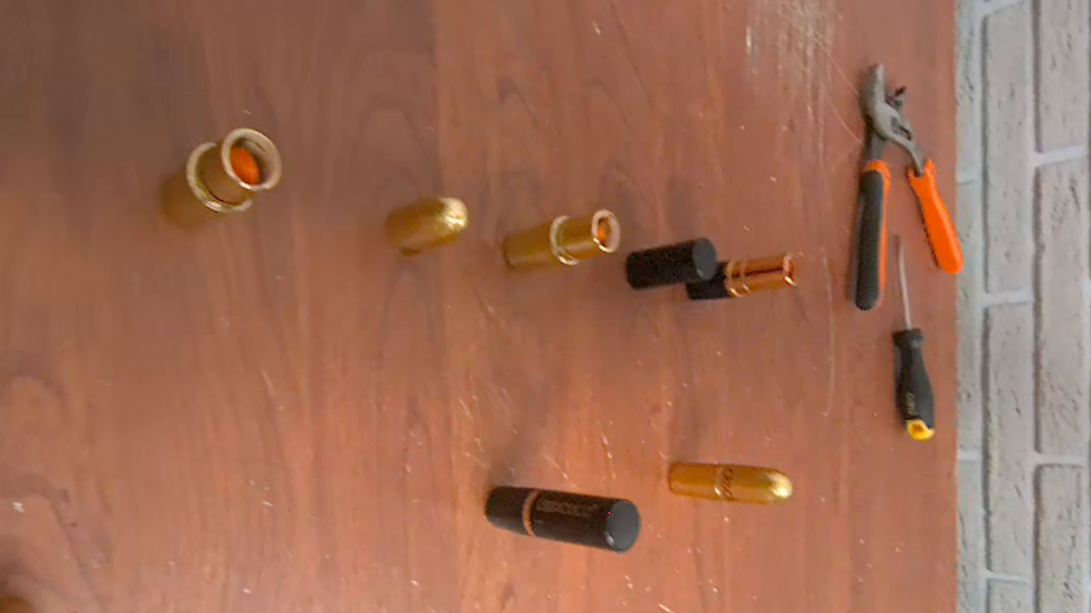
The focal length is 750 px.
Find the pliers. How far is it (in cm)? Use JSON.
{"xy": [878, 102], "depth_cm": 58.4}
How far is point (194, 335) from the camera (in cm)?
26.2
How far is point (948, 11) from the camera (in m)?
0.699
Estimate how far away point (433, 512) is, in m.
0.329
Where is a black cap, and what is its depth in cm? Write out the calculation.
Pixel: (669, 265)
Edges: (626, 273), (717, 256)
Size in pixels = sqrt((717 - 626)**2 + (273 - 256)**2) = 93 px
True size ~ 5.0 cm
Depth = focal length * true size / size in pixels = 750 * 5.0 / 93 = 40.3 cm
